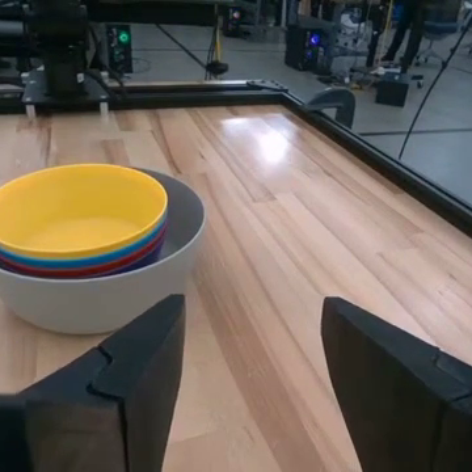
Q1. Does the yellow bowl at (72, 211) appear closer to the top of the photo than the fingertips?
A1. Yes

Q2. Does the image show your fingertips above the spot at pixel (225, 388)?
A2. Yes

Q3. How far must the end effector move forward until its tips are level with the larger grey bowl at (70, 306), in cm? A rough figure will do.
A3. 12 centimetres

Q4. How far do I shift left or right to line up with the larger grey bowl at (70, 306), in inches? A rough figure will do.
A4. Left 4 inches

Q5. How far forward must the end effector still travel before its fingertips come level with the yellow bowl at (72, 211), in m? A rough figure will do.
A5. 0.21 metres

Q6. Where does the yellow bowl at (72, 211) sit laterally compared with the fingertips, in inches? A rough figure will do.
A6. Left 5 inches

